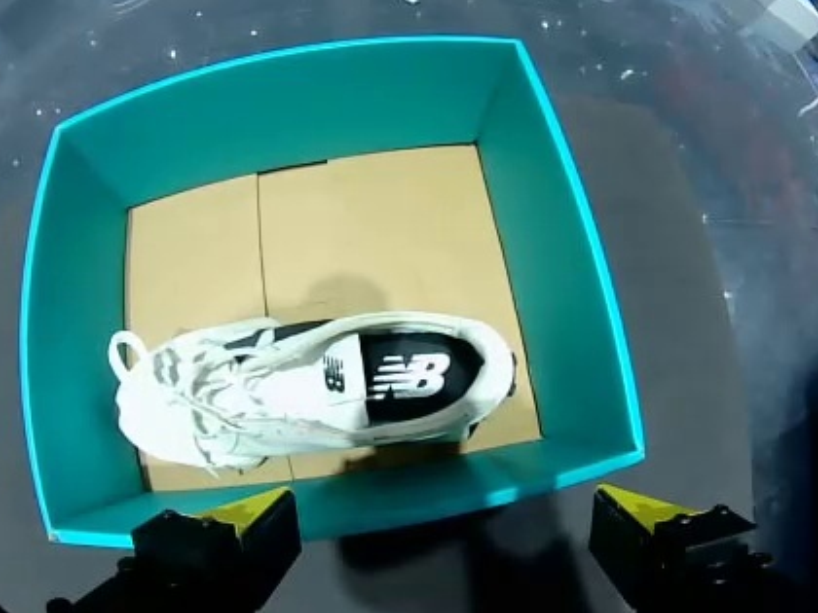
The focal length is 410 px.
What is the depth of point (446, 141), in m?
0.358
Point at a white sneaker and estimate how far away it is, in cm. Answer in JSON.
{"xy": [244, 394], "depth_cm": 23.0}
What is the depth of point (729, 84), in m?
1.400
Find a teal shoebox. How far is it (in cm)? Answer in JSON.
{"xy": [287, 108], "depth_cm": 26.3}
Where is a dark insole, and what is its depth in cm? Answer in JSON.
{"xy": [417, 374], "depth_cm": 28.0}
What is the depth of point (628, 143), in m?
0.420
